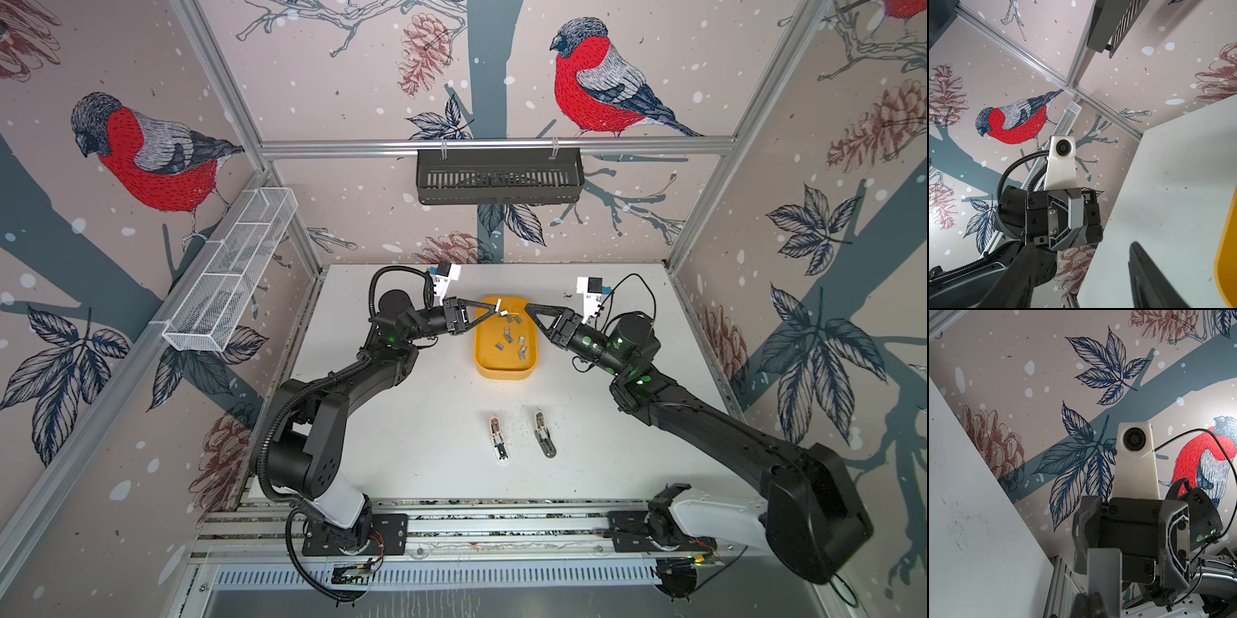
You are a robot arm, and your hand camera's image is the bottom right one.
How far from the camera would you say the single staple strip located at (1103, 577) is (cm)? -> 9.3
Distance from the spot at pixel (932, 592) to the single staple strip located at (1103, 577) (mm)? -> 381
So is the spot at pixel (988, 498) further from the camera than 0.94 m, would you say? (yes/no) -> no
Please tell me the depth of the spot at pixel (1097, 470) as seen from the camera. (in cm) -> 72.1
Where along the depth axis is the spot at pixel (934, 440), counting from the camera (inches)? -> 21.0
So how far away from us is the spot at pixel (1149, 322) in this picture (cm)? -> 61.6
